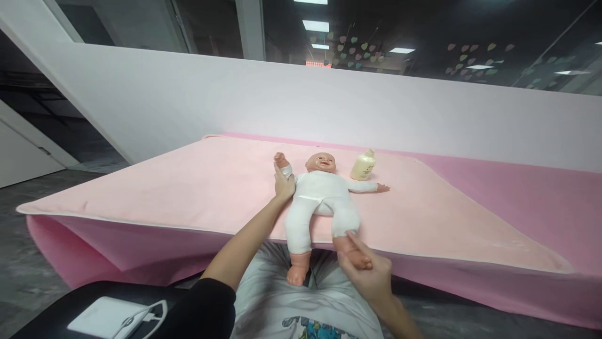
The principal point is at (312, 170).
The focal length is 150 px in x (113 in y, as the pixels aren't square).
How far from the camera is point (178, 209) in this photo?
385 millimetres

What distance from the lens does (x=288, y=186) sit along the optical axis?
44.0 cm

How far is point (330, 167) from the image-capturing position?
51.6 centimetres

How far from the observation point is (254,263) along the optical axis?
46.5 centimetres

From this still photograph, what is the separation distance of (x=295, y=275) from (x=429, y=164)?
3.661 ft

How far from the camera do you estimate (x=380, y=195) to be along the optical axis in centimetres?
51.4

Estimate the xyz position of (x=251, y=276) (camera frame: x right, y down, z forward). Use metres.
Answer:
(-0.175, 0.402, 0.419)

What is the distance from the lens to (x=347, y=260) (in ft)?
0.763

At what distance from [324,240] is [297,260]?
84 millimetres

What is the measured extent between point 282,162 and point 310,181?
120mm

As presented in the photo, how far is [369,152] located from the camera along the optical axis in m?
0.522

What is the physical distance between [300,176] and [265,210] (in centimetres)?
19.5

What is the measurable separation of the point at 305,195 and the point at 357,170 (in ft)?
0.889

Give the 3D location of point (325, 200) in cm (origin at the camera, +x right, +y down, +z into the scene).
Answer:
(3.5, 10.8, 39.6)

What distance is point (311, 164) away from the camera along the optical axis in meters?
0.536

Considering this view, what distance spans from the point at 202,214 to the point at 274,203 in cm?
18.9

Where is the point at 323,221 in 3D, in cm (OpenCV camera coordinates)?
(2.9, 18.3, 39.3)

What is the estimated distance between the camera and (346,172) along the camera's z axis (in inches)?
25.41
